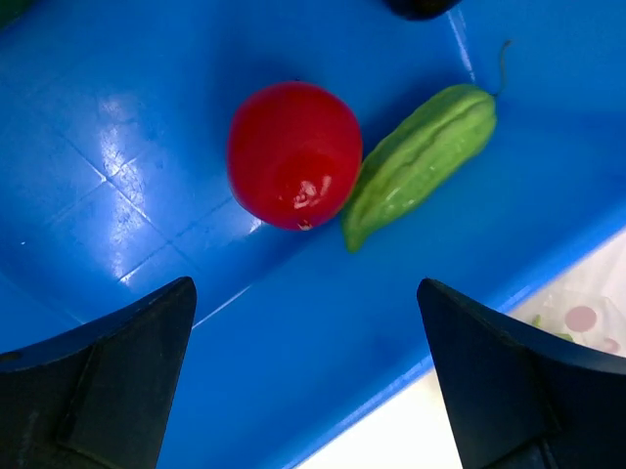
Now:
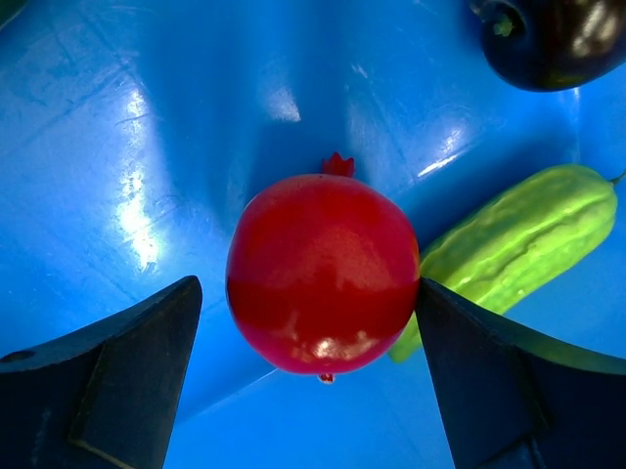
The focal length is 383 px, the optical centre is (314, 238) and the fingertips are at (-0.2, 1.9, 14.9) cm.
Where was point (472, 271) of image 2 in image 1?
[396, 161]
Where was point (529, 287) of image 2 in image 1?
[442, 172]
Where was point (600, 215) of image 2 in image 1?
[482, 111]
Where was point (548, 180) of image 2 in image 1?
[446, 93]
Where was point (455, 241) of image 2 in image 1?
[384, 144]
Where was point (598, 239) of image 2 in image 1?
[486, 133]
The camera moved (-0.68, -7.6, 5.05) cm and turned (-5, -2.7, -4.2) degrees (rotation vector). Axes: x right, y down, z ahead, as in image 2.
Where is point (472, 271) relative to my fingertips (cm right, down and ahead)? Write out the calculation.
In image 1: (396, 161)
Lens distortion: small
Without the rotation = (396, 161) rotated by (5, 2.7, 4.2) degrees = (424, 132)
Disparity in y = 132 - 271 = -139 px
Pixels from centre = 132 - 238 = -106 px
Depth = (focal length * move down - pixels from centre * move ahead) / disparity = (383 * (-7.6) - (-106) * 5.05) / (-139) = (-2910.8 - (-535.3)) / (-139) = -2375.5 / (-139) = 17.1 cm
Right of the camera = (x - centre x) * depth / focal length = (472 - 314) * 17.1 / 383 = 7.1 cm
Down from the camera = (y - centre y) * depth / focal length = (271 - 238) * 17.1 / 383 = 1.5 cm
From the fingertips = (right, down, depth) - fingertips = (7.1, 1.5, 17.1) - (-0.2, 1.9, 14.9) = (7.3, -0.4, 2.2) cm
Would the fingertips close on that exact spot? no
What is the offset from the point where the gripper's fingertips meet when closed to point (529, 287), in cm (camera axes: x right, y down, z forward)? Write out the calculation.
In image 1: (442, 172)
Lens distortion: small
Without the rotation = (442, 172) rotated by (5, 2.7, 4.2) degrees = (471, 146)
Disparity in y = 146 - 287 = -141 px
Pixels from centre = 146 - 238 = -92 px
Depth = (focal length * move down - pixels from centre * move ahead) / disparity = (383 * (-7.6) - (-92) * 5.05) / (-141) = (-2910.8 - (-464.6)) / (-141) = -2446.2 / (-141) = 17.3 cm
Right of the camera = (x - centre x) * depth / focal length = (529 - 314) * 17.3 / 383 = 9.7 cm
Down from the camera = (y - centre y) * depth / focal length = (287 - 238) * 17.3 / 383 = 2.2 cm
From the fingertips = (right, down, depth) - fingertips = (9.7, 2.2, 17.3) - (-0.2, 1.9, 14.9) = (9.9, 0.3, 2.4) cm
Would the fingertips close on that exact spot? no
